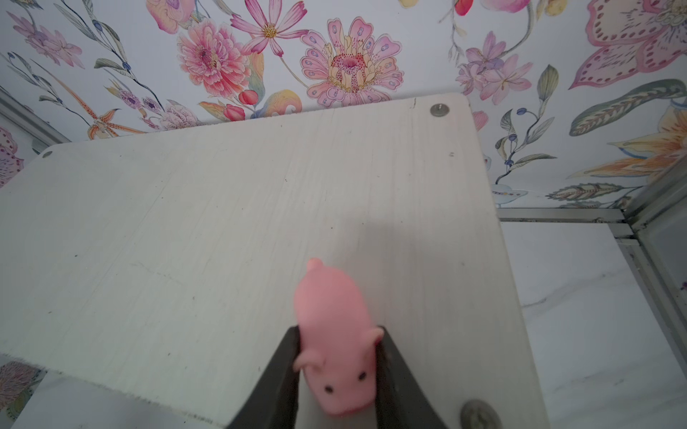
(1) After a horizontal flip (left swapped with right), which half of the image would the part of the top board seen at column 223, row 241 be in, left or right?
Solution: Right.
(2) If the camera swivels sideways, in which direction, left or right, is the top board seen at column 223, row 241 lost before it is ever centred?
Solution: Right.
